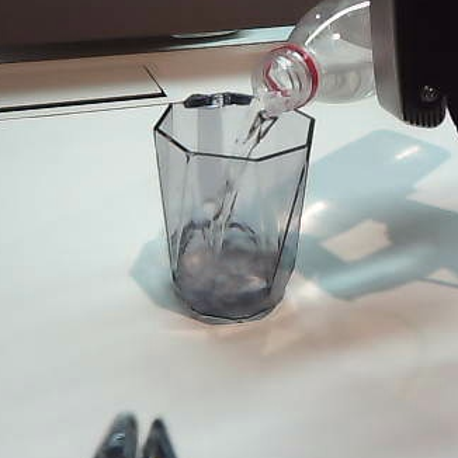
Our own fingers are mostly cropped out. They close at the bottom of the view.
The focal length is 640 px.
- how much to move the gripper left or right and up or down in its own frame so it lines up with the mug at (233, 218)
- It's 2.1 cm right and 8.1 cm down in the gripper's frame.
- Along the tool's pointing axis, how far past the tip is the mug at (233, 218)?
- The mug at (233, 218) is 19.5 cm ahead.
